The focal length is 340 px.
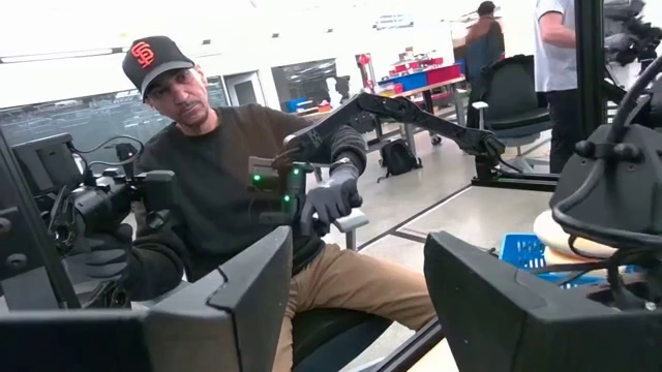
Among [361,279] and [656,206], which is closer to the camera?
[656,206]

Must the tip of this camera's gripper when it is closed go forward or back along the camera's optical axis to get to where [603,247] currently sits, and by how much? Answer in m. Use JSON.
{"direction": "forward", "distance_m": 0.273}

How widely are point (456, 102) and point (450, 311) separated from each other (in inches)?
217.08

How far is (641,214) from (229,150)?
29.18 inches

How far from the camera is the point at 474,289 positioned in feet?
0.24

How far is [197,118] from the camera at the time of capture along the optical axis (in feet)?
2.51

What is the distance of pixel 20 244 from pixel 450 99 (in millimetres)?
5565

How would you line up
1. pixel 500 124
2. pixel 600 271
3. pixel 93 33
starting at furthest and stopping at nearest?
pixel 93 33, pixel 500 124, pixel 600 271

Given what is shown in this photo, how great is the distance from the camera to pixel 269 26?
463.8 centimetres

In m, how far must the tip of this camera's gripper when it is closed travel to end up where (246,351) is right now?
0.05

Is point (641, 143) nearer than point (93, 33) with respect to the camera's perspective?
Yes

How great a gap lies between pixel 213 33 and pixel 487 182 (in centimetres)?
453.2

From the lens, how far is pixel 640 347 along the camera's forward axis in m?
0.04

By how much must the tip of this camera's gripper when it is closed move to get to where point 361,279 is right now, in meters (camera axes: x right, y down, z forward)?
(0.072, 0.219, 0.738)

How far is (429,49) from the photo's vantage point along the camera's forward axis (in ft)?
16.82

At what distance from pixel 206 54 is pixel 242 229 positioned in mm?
4376

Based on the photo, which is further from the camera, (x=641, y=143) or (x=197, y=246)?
(x=197, y=246)

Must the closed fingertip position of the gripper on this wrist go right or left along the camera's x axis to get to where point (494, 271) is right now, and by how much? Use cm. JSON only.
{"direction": "right", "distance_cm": 2.5}

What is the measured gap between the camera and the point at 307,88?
484.6 centimetres

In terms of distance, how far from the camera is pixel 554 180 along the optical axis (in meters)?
0.79

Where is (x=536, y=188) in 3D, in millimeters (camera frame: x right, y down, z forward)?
(501, 8, 807)

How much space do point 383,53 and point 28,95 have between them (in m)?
4.56

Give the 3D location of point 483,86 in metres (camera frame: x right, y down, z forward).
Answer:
(1.519, -0.971, 3.285)

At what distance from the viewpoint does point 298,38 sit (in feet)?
15.62

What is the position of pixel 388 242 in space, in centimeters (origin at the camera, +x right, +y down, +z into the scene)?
(45.9, 44.0, 259.4)

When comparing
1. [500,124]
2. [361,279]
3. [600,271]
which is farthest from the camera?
[500,124]

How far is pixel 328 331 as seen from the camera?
2.643 ft
